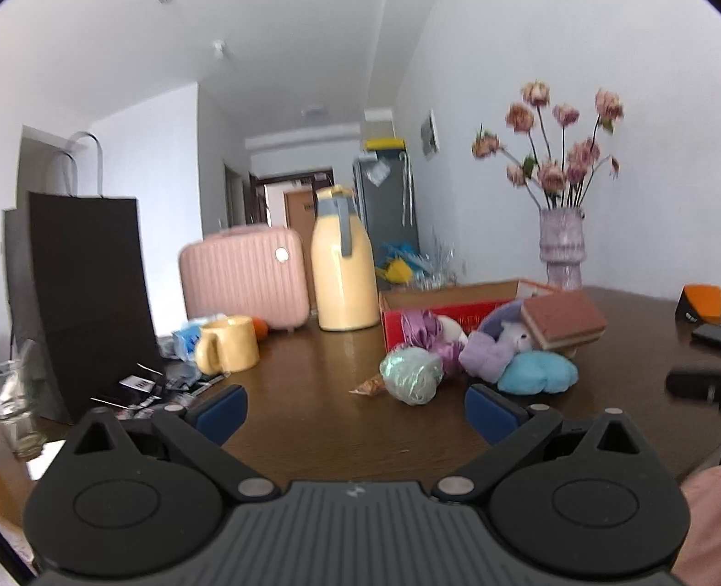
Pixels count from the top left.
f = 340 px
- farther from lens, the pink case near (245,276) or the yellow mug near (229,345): The pink case
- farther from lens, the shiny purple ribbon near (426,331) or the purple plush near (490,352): The shiny purple ribbon
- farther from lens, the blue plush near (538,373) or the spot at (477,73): The spot at (477,73)
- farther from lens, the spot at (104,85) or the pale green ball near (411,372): The spot at (104,85)
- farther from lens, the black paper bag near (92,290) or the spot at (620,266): The spot at (620,266)
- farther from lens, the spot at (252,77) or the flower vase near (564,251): The spot at (252,77)
